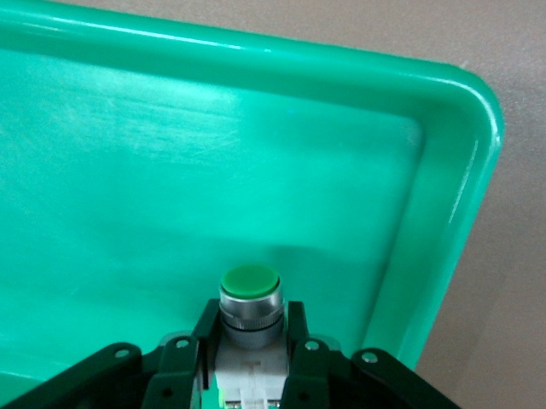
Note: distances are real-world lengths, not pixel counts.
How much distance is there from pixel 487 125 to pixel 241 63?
3.86 inches

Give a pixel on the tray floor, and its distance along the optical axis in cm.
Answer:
[213, 171], 16.7 cm

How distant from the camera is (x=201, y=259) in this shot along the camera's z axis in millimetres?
185

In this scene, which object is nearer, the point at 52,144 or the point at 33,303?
the point at 52,144

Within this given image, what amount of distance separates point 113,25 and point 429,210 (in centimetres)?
15.3

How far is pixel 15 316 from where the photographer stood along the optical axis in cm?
21.0

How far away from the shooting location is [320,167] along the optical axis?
0.162 meters

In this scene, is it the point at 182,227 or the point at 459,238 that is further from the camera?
the point at 182,227

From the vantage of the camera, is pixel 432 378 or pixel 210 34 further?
pixel 432 378

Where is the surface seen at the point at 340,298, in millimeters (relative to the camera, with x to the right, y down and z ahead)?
(37, 51, 187)

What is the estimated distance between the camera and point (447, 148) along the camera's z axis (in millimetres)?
142

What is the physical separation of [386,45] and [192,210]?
0.396ft

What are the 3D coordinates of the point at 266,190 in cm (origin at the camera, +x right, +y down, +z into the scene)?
(-0.5, -0.9, 16.8)

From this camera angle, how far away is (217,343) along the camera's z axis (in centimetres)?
14.5

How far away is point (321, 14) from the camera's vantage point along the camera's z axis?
0.140 metres

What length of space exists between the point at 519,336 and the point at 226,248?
6.86 inches

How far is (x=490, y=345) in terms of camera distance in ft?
0.628

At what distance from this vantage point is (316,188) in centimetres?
16.5
